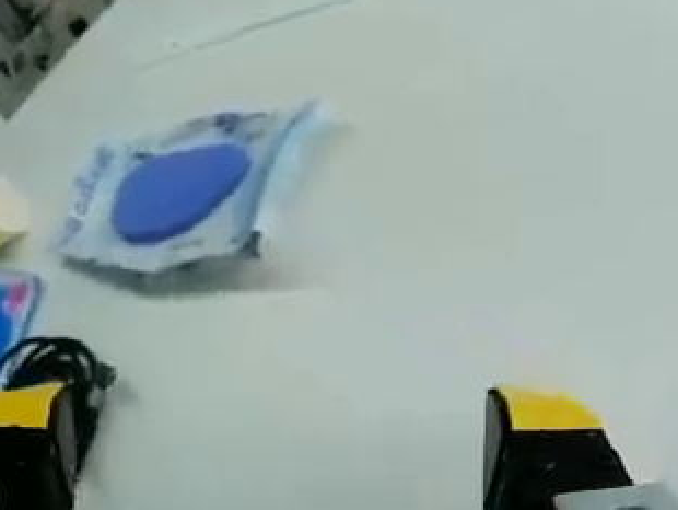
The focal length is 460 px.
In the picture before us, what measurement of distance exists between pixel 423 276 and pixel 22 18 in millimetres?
5638

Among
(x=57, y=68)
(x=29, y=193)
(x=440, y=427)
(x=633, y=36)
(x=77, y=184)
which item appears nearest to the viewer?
(x=440, y=427)

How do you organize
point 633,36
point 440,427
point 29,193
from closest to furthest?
point 440,427 → point 633,36 → point 29,193

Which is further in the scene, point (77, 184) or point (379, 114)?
point (77, 184)

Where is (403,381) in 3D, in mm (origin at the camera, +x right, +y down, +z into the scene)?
(24, 46, 162)

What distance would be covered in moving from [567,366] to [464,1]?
24.8 centimetres

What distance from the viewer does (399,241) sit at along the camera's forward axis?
0.196 meters

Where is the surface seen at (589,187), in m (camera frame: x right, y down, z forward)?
(0.103, -0.023, 0.168)

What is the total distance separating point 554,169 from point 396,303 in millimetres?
87

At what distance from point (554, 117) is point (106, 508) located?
274 mm

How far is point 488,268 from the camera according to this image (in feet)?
0.563

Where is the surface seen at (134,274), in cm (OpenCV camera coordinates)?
(-12.2, 1.4, 26.0)

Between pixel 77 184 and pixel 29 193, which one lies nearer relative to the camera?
pixel 77 184

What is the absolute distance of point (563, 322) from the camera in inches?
5.79

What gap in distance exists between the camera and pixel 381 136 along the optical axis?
0.776ft

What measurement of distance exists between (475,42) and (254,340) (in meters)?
0.204

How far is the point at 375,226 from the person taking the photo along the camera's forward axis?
206mm

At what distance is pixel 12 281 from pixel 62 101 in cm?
40.7

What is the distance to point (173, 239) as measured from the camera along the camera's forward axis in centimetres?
24.5

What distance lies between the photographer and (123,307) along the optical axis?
247 mm

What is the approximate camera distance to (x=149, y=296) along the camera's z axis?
243 mm

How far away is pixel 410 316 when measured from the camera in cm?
17.5

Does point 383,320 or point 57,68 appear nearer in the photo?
point 383,320
